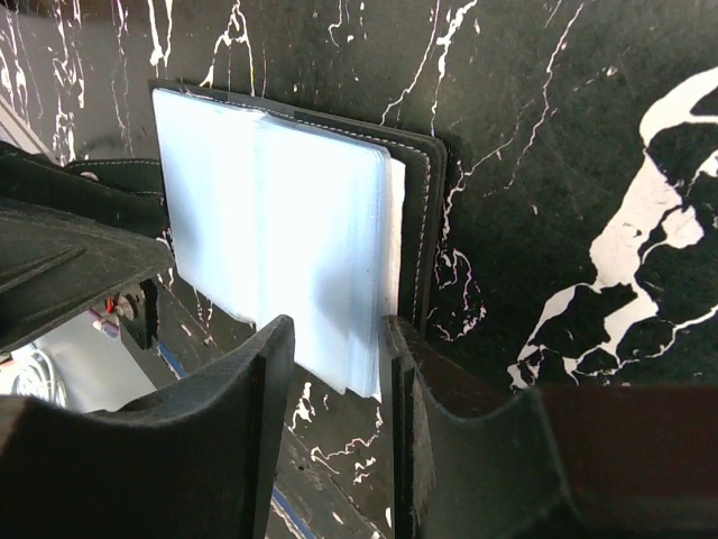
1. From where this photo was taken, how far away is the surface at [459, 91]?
Approximately 11.4 centimeters
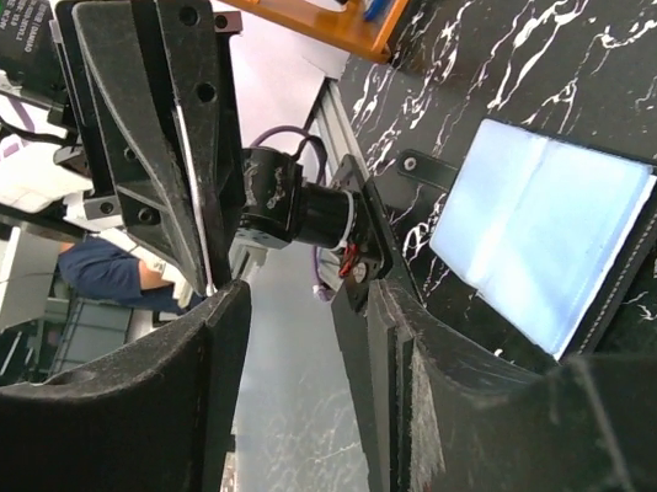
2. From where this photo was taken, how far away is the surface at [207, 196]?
Approximately 18.2 centimeters
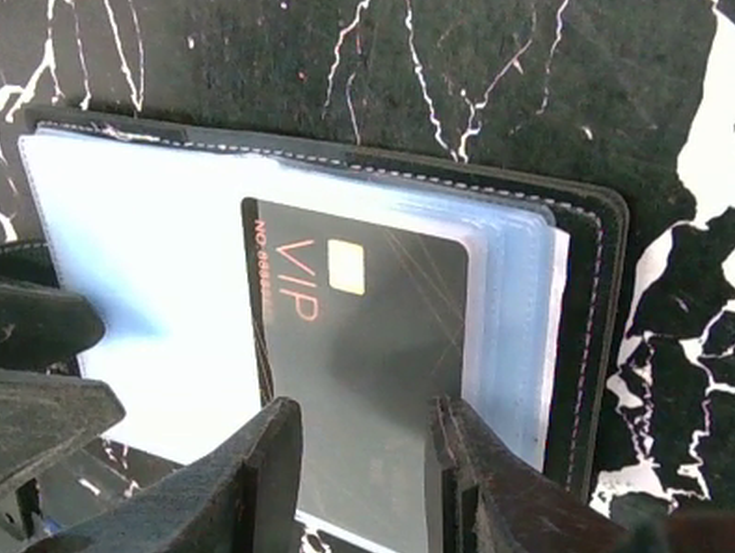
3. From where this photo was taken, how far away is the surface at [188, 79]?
Approximately 17.2 centimeters
